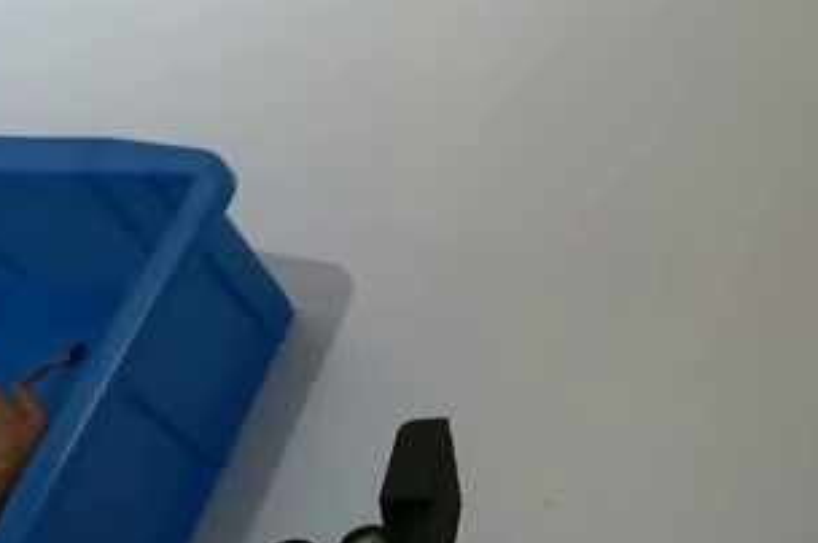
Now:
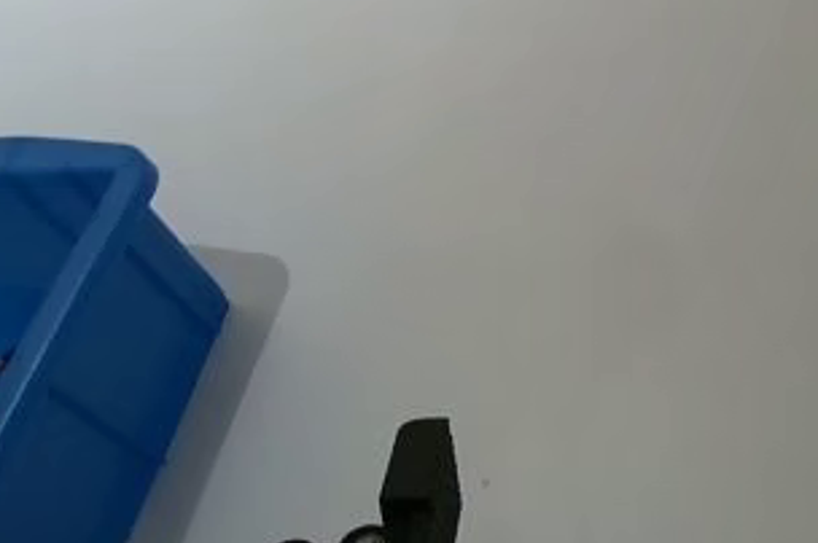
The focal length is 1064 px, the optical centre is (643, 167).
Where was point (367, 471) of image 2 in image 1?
hidden
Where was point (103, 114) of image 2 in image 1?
[171, 115]
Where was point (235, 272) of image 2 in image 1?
[302, 280]
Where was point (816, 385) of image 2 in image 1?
out of view
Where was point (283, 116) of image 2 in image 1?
[350, 126]
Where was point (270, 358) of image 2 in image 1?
[333, 368]
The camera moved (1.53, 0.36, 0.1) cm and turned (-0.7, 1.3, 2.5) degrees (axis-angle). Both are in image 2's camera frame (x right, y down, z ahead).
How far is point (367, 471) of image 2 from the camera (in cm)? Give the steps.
Match in image 1: hidden, so can't triangulate
Depth ≈ 32.0 cm
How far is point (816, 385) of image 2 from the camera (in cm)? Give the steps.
Match in image 1: out of view, so can't triangulate
Depth ≈ 30.9 cm
